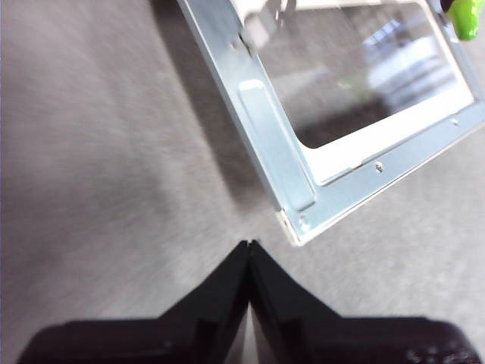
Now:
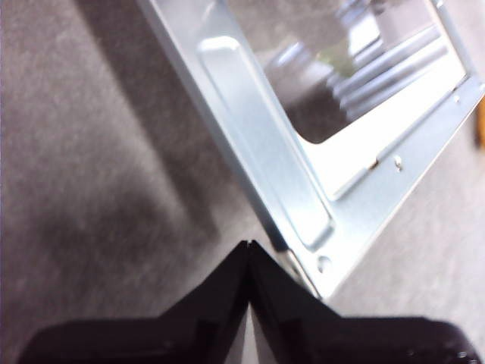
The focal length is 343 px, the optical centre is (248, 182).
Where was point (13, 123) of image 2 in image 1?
[133, 125]
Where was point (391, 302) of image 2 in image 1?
[390, 282]
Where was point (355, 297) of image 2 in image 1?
[355, 271]
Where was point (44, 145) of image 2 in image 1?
[148, 139]
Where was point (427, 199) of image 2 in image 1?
[439, 206]
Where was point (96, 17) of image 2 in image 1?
[181, 62]
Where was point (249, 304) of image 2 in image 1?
on the gripper
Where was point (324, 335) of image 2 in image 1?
on the gripper
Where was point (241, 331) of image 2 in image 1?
on the gripper
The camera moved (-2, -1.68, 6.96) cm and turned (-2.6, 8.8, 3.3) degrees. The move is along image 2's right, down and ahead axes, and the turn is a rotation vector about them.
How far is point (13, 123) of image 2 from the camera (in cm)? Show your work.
Match in image 1: (133, 125)
Lens distortion: small
Corrected for the turn = (133, 125) rotated by (2.6, -8.8, -3.3) degrees = (65, 113)
Disparity in x = 65 - 13 = 52 px
Pixels from centre = 65 - 248 = -183 px
Depth = (focal length · move right - pixels from centre · move ahead) / disparity = (343 · (-2) - (-183) · 6.96) / 52 = (-686 - (-1273.68)) / 52 = 587.68 / 52 = 11.3 cm
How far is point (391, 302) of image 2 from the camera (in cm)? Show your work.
Match in image 1: (390, 282)
Lens distortion: small
Corrected for the turn = (390, 282) rotated by (2.6, -8.8, -3.3) degrees = (335, 254)
Disparity in x = 335 - 391 = -56 px
Pixels from centre = 335 - 248 = 87 px
Depth = (focal length · move right - pixels from centre · move ahead) / disparity = (343 · (-2) - 87 · 6.96) / (-56) = (-686 - 605.52) / (-56) = -1291.52 / (-56) = 23.1 cm
